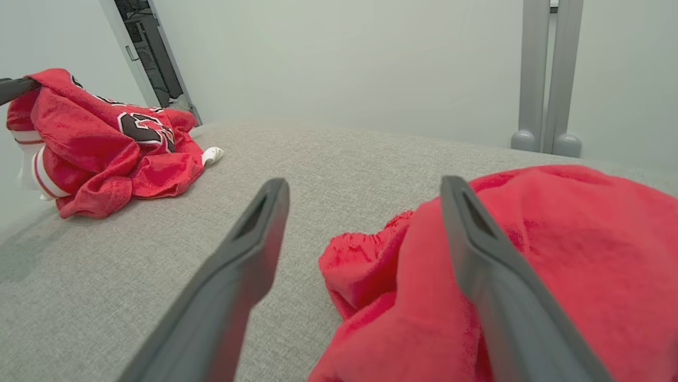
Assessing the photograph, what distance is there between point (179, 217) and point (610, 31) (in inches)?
23.26

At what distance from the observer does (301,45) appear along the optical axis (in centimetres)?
81.9

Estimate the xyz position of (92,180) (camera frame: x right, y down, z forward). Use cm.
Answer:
(-24.0, -1.0, 37.5)

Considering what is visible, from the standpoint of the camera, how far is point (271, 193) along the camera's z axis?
103 mm

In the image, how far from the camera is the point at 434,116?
0.72m

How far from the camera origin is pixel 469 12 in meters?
0.58

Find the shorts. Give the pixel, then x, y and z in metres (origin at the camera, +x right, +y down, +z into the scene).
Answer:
[626,283], at (0.076, 0.025, 0.099)

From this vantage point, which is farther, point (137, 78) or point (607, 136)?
point (137, 78)

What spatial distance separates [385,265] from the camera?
165mm

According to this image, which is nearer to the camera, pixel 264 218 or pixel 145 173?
pixel 264 218

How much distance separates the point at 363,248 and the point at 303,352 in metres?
0.07

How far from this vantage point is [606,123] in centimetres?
55.7

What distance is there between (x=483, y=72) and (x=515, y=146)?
0.14 metres

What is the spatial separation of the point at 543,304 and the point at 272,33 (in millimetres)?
884

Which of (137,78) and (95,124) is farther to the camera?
(137,78)

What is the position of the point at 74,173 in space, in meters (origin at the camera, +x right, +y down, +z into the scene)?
(-0.270, -0.018, 0.391)

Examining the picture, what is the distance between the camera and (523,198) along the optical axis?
0.380 ft

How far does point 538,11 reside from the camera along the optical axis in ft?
1.73
